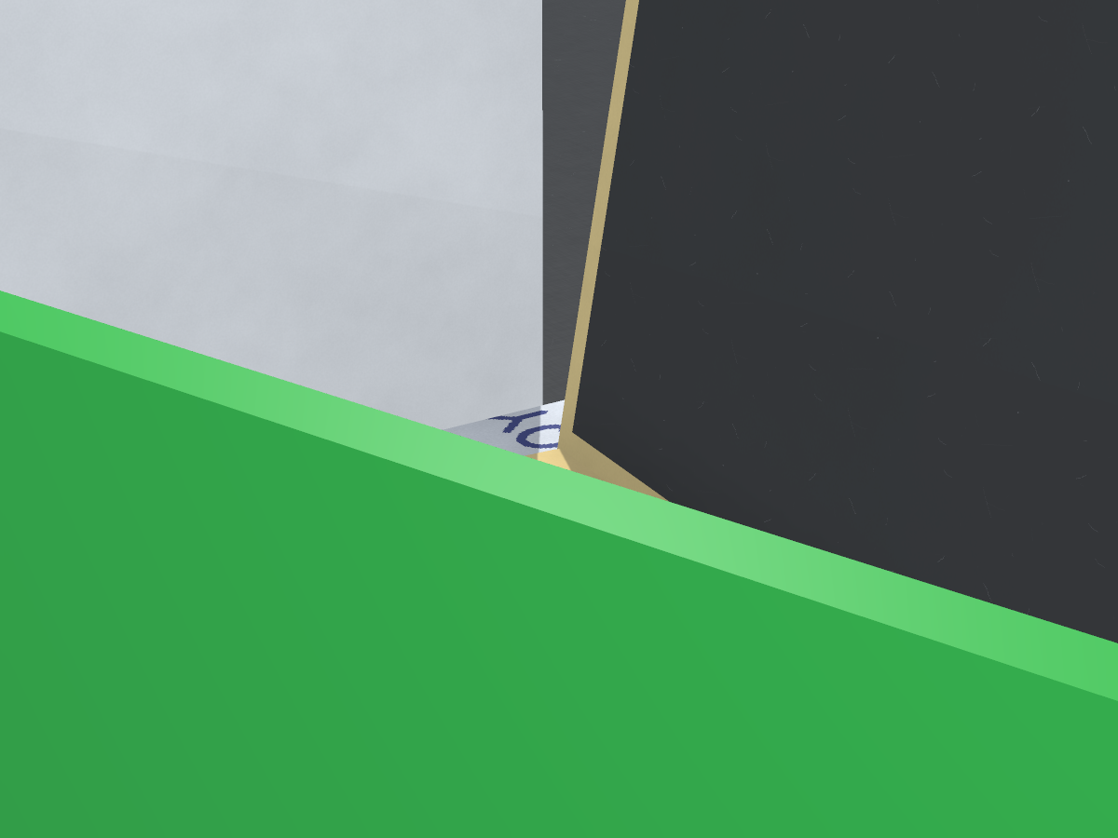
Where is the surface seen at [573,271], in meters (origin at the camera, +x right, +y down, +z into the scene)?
(0.023, -0.240, 3.867)

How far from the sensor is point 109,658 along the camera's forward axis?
375 millimetres

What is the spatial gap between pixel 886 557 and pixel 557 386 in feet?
8.93

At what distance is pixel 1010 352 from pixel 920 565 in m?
0.07

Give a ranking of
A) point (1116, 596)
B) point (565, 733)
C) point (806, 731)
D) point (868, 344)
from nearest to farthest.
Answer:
point (806, 731), point (565, 733), point (1116, 596), point (868, 344)

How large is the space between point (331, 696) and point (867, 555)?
1.213 ft

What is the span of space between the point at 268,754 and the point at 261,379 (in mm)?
57

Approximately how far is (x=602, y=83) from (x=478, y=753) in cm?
469.7

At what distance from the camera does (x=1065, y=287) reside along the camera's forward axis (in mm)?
616

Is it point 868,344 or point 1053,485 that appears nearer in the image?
point 1053,485

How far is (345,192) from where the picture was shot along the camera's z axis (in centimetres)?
88.3

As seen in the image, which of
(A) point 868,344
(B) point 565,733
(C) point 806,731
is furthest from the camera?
(A) point 868,344

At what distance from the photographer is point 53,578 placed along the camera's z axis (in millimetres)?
378

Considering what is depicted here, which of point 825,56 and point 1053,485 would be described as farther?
point 825,56

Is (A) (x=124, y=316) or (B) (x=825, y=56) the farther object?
(A) (x=124, y=316)

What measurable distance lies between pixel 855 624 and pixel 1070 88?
0.36 meters

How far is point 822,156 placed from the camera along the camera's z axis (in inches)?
27.79

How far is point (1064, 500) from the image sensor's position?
0.62m

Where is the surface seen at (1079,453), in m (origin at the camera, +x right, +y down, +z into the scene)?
(0.134, 0.009, 0.614)

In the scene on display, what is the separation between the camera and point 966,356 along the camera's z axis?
25.65 inches

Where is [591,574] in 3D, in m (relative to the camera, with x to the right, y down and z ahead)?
(0.004, 0.020, 0.305)

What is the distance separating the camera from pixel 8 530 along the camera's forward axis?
38.1cm

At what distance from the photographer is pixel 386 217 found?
897mm
